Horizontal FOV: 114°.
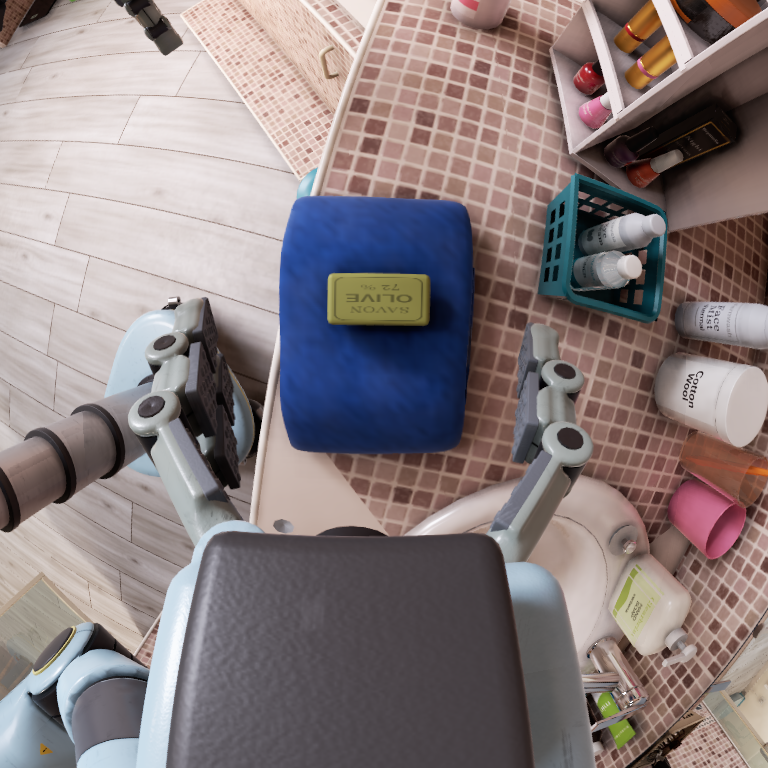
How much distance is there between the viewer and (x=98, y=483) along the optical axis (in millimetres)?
1255

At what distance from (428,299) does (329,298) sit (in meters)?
0.072

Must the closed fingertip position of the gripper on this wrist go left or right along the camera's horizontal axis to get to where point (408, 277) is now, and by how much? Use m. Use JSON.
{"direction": "right", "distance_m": 0.023}

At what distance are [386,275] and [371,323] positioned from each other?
3.7 cm

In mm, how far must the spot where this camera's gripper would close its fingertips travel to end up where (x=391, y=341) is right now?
162

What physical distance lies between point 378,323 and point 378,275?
3.5 cm

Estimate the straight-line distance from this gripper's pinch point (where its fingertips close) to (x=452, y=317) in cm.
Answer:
17.4

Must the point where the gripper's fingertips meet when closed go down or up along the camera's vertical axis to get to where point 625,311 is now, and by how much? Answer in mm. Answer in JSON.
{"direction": "up", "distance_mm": 45}

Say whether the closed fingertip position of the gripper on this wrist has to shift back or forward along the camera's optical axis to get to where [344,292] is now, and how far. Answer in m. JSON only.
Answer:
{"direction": "forward", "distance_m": 0.125}

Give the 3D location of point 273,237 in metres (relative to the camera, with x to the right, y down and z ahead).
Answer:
(-0.344, -0.455, 1.103)

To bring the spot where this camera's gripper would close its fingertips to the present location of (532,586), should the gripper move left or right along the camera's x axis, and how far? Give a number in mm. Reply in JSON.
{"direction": "right", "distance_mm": 28}

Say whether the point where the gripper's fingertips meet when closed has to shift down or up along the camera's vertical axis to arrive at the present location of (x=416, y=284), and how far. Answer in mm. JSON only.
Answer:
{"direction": "up", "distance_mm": 55}

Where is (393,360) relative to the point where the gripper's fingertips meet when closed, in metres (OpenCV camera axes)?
(0.013, -0.002, 0.160)

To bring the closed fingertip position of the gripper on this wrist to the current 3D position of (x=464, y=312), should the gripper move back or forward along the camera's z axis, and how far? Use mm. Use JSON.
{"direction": "forward", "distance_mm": 159}

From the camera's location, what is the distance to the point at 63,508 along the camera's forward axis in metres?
1.281

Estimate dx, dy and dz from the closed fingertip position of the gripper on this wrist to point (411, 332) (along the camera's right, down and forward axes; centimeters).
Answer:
(2.7, -2.5, 16.0)

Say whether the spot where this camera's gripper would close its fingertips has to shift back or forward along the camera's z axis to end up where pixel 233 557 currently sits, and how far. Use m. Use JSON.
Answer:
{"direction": "back", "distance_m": 0.112}

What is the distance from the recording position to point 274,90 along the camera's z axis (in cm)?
91.8

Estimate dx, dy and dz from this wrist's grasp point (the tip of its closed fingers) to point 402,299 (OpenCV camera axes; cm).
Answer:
(1.8, -4.4, 12.7)

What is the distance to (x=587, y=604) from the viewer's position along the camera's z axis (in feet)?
1.423
